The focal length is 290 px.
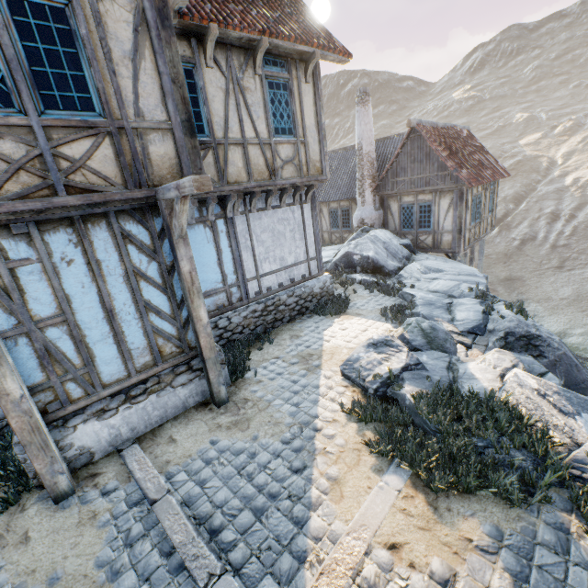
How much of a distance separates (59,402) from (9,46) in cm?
467

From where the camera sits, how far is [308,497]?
385cm

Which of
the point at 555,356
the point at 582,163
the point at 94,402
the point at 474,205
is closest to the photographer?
the point at 94,402

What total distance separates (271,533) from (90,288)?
13.9 ft

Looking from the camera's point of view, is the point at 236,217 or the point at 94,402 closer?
the point at 94,402

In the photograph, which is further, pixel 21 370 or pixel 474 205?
pixel 474 205

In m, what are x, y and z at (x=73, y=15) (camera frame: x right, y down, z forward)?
(-2.83, -3.58, 3.78)

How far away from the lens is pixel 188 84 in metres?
5.86

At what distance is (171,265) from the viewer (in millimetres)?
5262

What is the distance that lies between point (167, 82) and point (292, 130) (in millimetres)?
3768

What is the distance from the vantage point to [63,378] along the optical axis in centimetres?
448

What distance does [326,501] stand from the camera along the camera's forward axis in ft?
12.4

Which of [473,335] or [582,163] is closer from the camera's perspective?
[473,335]

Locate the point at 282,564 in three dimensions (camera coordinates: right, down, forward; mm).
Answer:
(-125, 2939, 3193)

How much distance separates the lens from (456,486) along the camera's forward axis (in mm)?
3699

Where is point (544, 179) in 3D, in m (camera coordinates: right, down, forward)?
(34.22, -15.64, 40.19)

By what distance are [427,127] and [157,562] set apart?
1698cm

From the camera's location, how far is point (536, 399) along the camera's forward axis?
4555 mm

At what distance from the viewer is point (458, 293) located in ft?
28.8

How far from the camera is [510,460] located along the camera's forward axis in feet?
12.4

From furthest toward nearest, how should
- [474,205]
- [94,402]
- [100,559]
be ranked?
[474,205], [94,402], [100,559]

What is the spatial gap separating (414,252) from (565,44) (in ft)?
348

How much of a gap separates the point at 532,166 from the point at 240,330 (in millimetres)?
53387
